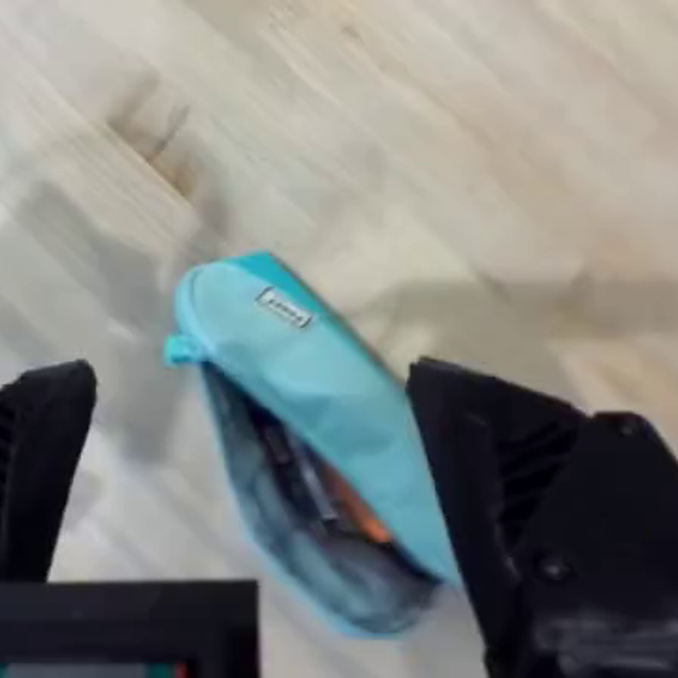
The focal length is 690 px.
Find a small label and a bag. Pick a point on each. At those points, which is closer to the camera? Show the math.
Small label: at (270, 300), depth ~ 39.6 cm
Bag: at (362, 496), depth ~ 34.8 cm
Depths: 34.8 < 39.6
Closer: bag
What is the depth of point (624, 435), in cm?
12.2
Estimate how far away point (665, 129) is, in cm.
39.1
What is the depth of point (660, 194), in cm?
39.2
